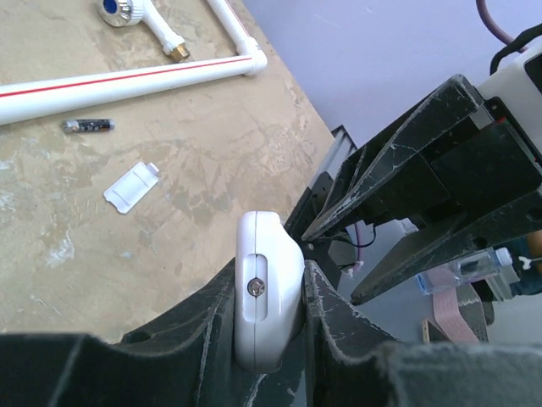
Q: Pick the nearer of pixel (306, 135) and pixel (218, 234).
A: pixel (218, 234)
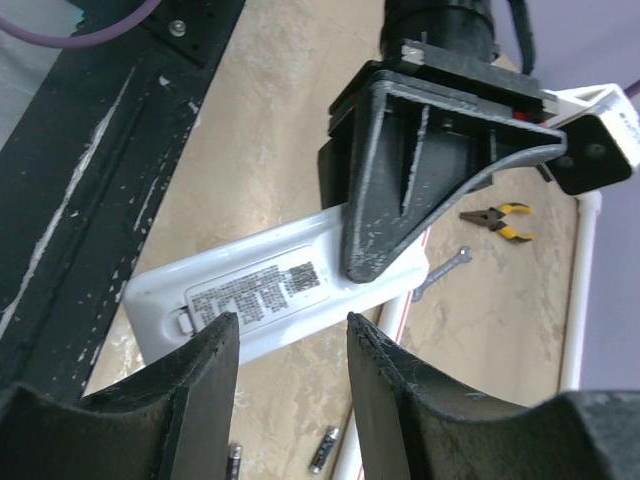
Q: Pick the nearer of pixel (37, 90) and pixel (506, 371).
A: pixel (37, 90)
